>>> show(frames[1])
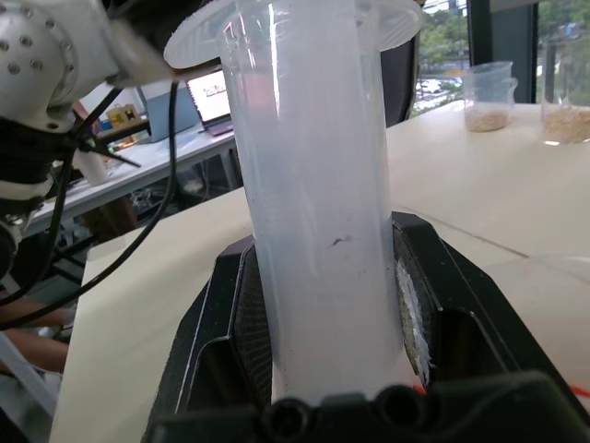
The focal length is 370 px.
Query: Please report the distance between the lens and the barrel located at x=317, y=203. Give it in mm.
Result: 74 mm.
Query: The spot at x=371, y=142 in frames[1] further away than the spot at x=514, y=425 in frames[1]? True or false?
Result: True.
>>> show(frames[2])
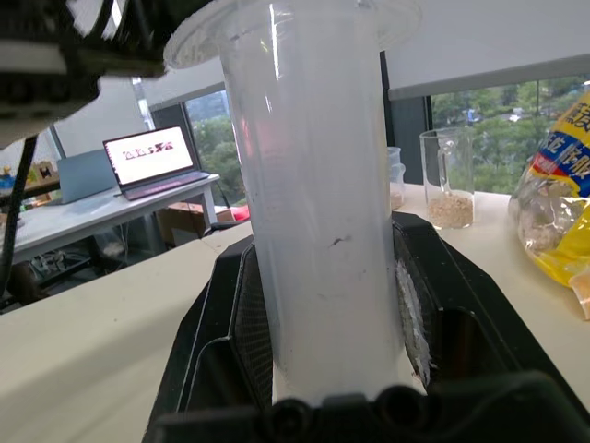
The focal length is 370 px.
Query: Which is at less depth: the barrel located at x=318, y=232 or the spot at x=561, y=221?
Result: The barrel located at x=318, y=232.
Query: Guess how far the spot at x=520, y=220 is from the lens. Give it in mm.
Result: 335 mm.
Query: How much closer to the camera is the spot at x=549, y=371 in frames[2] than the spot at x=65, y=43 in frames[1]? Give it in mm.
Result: 138 mm.
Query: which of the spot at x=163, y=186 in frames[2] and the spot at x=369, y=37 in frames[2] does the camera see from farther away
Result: The spot at x=163, y=186 in frames[2].
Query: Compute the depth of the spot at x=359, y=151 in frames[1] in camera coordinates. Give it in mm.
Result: 74 mm.
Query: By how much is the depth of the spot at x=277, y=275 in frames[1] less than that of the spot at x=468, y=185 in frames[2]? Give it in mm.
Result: 359 mm.
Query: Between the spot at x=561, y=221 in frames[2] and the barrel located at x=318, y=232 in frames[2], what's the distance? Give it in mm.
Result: 310 mm.
